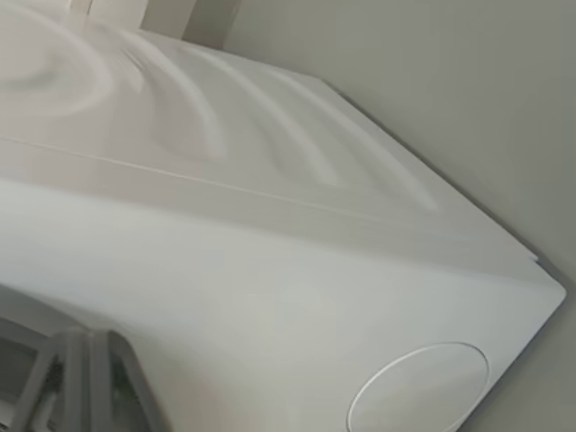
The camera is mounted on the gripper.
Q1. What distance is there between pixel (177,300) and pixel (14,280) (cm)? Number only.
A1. 10

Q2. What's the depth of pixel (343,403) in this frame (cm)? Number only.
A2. 50

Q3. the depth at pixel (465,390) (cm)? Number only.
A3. 53

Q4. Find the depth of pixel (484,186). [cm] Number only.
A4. 62

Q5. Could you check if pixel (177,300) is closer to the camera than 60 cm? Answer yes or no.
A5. Yes

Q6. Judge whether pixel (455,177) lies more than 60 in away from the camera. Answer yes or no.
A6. No

